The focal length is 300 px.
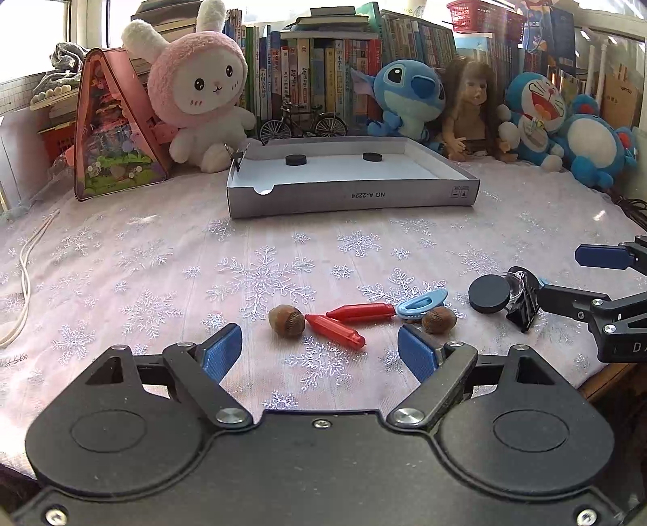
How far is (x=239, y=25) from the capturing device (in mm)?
435

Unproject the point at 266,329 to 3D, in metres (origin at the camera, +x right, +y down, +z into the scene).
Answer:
(-0.036, 0.048, 0.191)

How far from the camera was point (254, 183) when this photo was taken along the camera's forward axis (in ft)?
1.274

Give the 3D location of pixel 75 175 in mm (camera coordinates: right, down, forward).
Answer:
(-412, -134, 367)

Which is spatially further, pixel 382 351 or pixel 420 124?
pixel 420 124

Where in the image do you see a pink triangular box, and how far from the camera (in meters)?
(113, 134), 0.369 meters

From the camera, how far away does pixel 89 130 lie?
1.128ft

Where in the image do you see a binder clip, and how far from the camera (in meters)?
(239, 156), 0.393 meters

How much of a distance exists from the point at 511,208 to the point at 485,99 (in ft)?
0.994

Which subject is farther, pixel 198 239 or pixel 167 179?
pixel 167 179

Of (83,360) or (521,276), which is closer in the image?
(83,360)

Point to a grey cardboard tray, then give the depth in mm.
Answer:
(352,198), 317 mm

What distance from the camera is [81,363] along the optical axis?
14.8cm

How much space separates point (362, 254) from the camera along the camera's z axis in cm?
26.2

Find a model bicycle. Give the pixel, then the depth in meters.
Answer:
(303, 121), 0.579 meters

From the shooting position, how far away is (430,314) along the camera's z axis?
0.182 meters

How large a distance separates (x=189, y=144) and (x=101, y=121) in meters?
0.163

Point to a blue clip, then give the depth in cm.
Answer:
(423, 302), 19.8 cm

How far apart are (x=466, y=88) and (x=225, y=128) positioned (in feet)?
1.527

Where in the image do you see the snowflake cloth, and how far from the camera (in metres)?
(162, 259), 0.250 metres

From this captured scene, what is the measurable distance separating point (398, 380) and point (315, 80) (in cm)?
61.0

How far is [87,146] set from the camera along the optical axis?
35.8 cm

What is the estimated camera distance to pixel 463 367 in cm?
7.9
